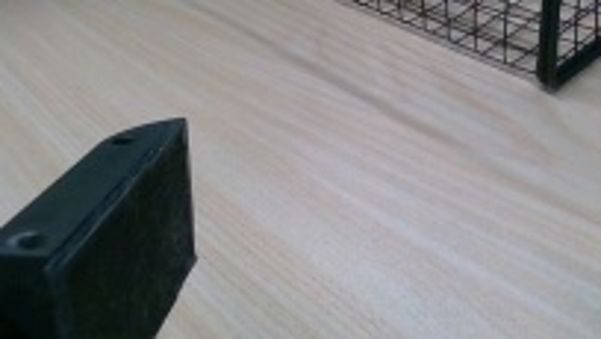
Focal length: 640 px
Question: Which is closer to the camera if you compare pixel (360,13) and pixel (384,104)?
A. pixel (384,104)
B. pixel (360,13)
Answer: A. pixel (384,104)

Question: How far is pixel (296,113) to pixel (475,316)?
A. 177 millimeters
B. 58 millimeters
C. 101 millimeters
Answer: C. 101 millimeters

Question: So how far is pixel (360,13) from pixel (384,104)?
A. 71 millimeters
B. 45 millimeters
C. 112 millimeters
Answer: A. 71 millimeters

